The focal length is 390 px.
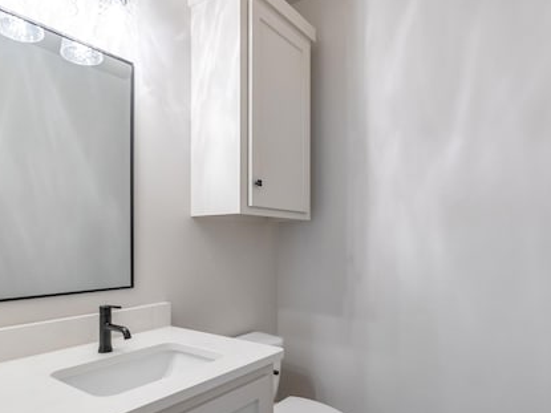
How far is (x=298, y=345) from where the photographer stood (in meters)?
2.13

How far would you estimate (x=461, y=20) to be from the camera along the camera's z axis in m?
1.79

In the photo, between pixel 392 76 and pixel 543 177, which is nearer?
pixel 543 177

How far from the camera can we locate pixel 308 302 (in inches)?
83.1

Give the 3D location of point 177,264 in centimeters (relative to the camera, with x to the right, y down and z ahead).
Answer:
(-41, 25, 162)

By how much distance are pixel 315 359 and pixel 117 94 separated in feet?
5.19

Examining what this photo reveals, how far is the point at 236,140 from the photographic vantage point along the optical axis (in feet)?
5.18

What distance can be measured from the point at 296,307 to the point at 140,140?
121cm

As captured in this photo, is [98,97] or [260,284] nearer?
[98,97]

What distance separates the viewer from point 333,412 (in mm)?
1633

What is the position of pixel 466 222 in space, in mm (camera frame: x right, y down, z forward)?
(807, 73, 1711)

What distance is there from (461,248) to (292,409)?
39.2 inches

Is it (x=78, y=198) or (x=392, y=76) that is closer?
(x=78, y=198)

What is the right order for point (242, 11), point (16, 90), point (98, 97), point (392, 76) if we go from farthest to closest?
point (392, 76) → point (242, 11) → point (98, 97) → point (16, 90)

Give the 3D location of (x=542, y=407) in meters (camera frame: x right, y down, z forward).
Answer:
(1.02, 0.78, 1.51)

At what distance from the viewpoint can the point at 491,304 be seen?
5.37ft

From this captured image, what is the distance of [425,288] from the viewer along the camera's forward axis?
5.85 ft

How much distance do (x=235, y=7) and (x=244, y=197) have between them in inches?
29.6

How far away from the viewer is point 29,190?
1154mm

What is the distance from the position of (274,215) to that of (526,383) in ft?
3.95

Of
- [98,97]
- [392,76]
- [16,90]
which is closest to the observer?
[16,90]

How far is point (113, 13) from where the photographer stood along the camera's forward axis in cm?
138

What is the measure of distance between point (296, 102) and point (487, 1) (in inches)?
34.3
